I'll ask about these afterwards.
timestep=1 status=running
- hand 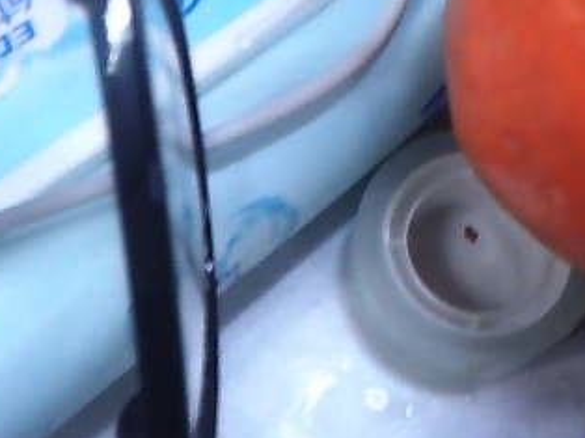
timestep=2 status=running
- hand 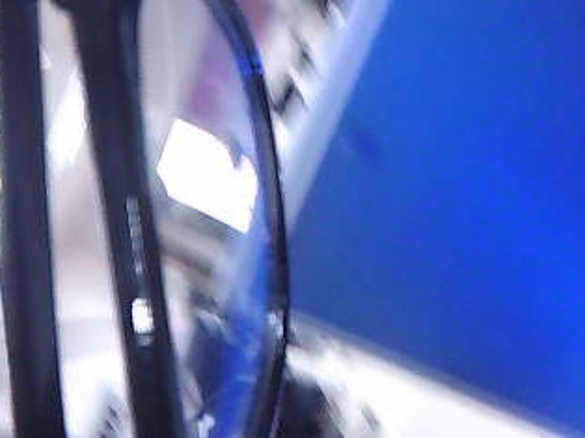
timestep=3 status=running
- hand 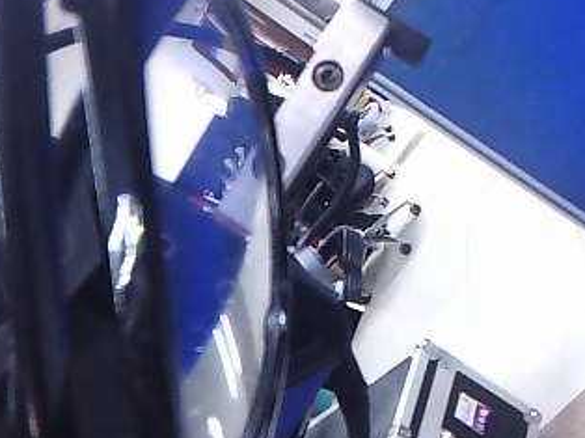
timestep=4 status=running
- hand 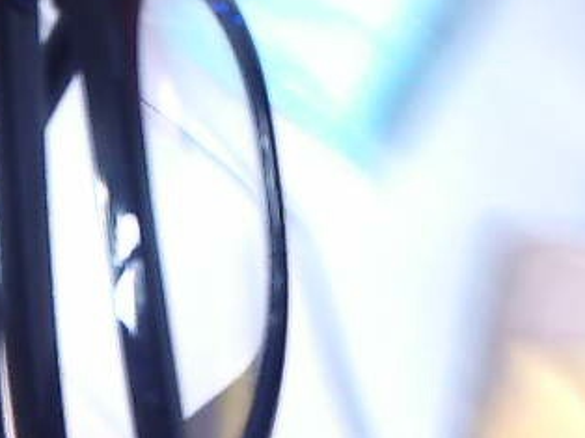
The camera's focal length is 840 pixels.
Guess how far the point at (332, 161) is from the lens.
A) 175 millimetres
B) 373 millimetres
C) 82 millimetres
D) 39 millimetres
B) 373 millimetres
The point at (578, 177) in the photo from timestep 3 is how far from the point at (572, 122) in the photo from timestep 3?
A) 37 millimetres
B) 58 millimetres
A) 37 millimetres
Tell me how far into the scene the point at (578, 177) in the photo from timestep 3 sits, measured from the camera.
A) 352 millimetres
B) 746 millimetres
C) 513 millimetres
C) 513 millimetres
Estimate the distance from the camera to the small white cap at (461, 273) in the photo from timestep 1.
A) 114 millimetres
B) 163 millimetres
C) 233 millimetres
B) 163 millimetres
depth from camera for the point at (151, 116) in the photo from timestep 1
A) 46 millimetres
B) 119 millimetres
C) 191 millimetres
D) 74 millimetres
D) 74 millimetres
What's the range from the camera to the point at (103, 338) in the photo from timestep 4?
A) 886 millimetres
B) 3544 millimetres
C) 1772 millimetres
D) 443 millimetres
D) 443 millimetres
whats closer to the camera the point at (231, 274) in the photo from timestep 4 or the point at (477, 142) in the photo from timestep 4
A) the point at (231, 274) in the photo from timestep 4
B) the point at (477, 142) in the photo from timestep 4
B) the point at (477, 142) in the photo from timestep 4
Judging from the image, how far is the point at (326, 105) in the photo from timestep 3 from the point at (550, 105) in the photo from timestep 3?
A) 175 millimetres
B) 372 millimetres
B) 372 millimetres
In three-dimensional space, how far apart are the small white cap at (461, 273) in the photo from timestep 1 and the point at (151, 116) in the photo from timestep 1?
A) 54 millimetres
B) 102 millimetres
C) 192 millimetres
B) 102 millimetres
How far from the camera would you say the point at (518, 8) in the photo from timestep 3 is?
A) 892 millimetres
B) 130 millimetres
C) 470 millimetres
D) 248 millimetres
C) 470 millimetres
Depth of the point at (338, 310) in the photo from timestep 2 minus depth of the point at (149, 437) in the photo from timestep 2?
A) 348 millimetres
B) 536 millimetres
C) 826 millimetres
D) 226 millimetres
B) 536 millimetres
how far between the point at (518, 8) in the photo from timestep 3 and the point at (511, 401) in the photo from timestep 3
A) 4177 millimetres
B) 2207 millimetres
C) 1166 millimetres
B) 2207 millimetres
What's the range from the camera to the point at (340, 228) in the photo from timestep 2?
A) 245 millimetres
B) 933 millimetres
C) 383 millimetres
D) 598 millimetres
D) 598 millimetres
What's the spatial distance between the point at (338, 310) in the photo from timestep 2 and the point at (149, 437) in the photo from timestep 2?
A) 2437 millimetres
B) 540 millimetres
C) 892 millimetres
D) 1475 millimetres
B) 540 millimetres
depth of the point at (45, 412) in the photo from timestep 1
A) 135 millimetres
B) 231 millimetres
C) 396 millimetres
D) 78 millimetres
A) 135 millimetres
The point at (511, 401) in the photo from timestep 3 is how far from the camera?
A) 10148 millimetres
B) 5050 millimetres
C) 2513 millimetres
C) 2513 millimetres
